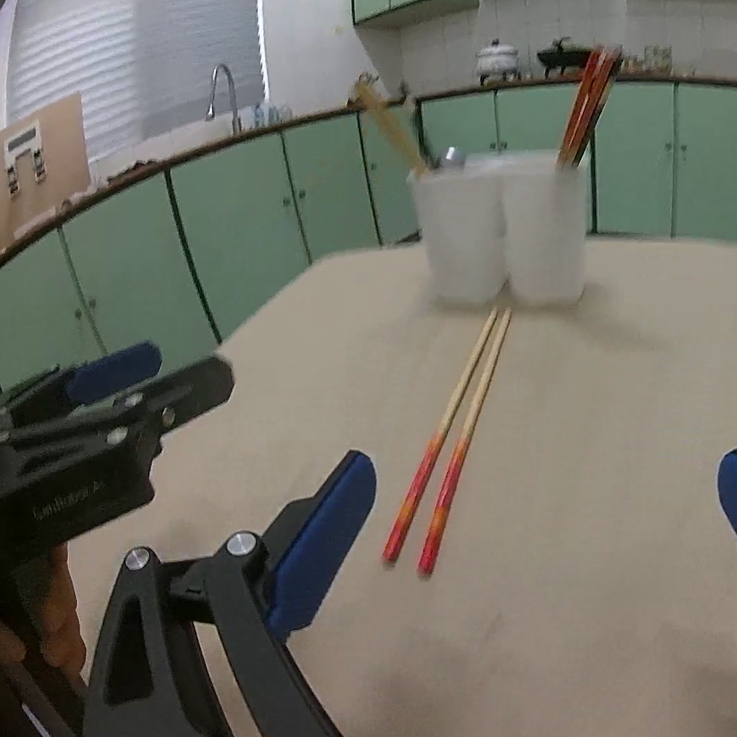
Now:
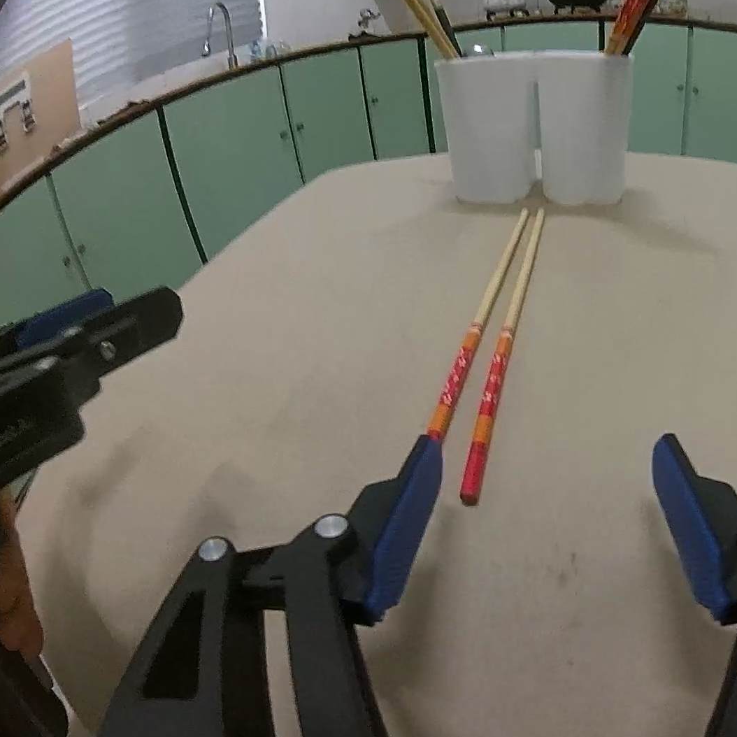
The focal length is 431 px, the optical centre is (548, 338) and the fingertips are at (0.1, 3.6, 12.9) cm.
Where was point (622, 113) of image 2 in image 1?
[576, 219]
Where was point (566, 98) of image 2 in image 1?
[525, 210]
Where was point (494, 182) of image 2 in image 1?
[467, 285]
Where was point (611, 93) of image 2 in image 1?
[563, 206]
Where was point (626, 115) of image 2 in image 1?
[580, 218]
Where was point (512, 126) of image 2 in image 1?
[480, 237]
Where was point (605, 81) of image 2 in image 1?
[555, 190]
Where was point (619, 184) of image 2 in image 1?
[579, 283]
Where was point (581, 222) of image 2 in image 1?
[542, 323]
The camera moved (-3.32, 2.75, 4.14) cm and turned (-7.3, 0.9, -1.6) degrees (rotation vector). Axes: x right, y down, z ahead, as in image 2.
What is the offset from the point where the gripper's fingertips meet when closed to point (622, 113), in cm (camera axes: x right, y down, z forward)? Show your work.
In image 1: (576, 219)
Lens distortion: too large to triangulate
Depth by eye ≈ 28.6 cm
Right of the camera ≈ 5.5 cm
Down from the camera ≈ -16.8 cm
Offset = (right, down, depth) − fingertips = (5.5, -16.8, 28.6) − (0.1, 3.6, 12.9) = (5.4, -20.4, 15.7) cm
Between the fingers? no
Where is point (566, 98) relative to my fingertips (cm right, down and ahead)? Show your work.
In image 1: (525, 210)
Lens distortion: too large to triangulate
Depth by eye ≈ 27.5 cm
Right of the camera ≈ 1.2 cm
Down from the camera ≈ -17.2 cm
Offset = (right, down, depth) − fingertips = (1.2, -17.2, 27.5) − (0.1, 3.6, 12.9) = (1.1, -20.8, 14.6) cm
Between the fingers? no
